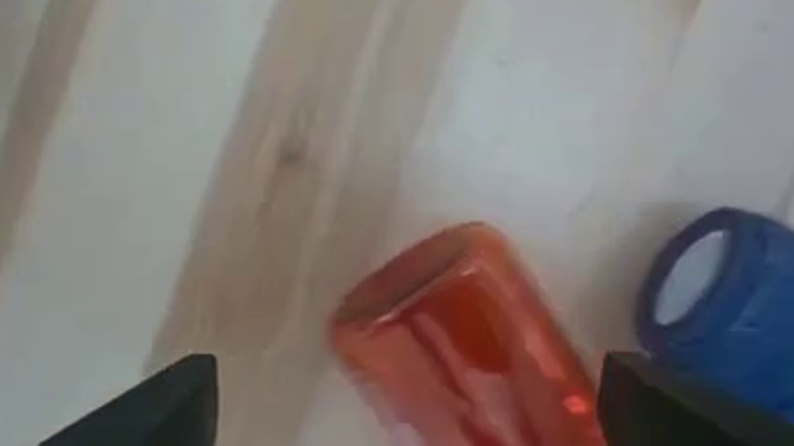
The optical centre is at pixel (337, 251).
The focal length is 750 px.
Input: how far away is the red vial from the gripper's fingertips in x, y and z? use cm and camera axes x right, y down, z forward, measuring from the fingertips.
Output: [1.9, 1.5, 3.9]
